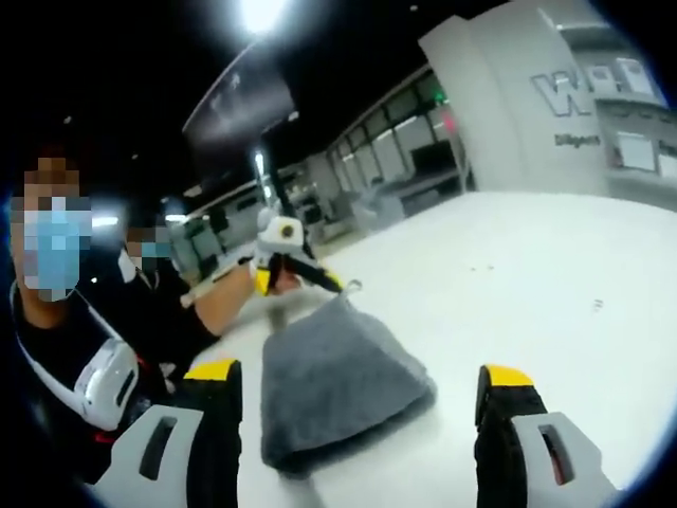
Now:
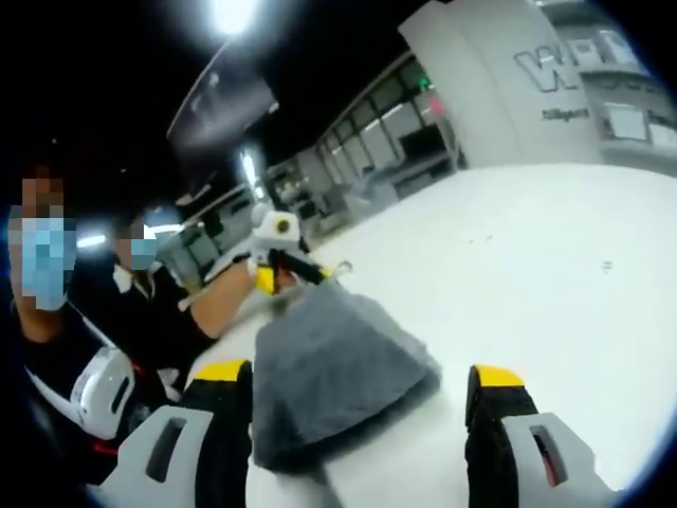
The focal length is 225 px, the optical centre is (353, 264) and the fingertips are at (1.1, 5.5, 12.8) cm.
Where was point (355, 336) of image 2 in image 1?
[365, 353]
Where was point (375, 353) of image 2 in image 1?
[381, 371]
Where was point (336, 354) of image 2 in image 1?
[347, 369]
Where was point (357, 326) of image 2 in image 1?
[364, 345]
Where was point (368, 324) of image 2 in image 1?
[375, 343]
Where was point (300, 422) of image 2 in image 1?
[309, 428]
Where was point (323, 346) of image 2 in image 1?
[331, 361]
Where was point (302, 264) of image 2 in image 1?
[306, 266]
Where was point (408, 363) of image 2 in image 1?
[410, 382]
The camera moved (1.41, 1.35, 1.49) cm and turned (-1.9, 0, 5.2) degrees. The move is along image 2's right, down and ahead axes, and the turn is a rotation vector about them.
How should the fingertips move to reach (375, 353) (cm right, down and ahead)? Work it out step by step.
Match in image 1: (381, 371)
Lens distortion: too large to triangulate
Depth ≈ 15.9 cm
Right of the camera ≈ 1.7 cm
Down from the camera ≈ 6.7 cm
Offset = (right, down, depth) − fingertips = (1.7, 6.7, 15.9) − (1.1, 5.5, 12.8) = (0.6, 1.2, 3.1) cm
Would closing now pinch that exact spot? no
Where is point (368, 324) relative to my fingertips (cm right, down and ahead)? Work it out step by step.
Match in image 1: (375, 343)
Lens distortion: too large to triangulate
Depth ≈ 19.1 cm
Right of the camera ≈ 1.4 cm
Down from the camera ≈ 5.2 cm
Offset = (right, down, depth) − fingertips = (1.4, 5.2, 19.1) − (1.1, 5.5, 12.8) = (0.3, -0.3, 6.3) cm
Would closing now pinch that exact spot? no
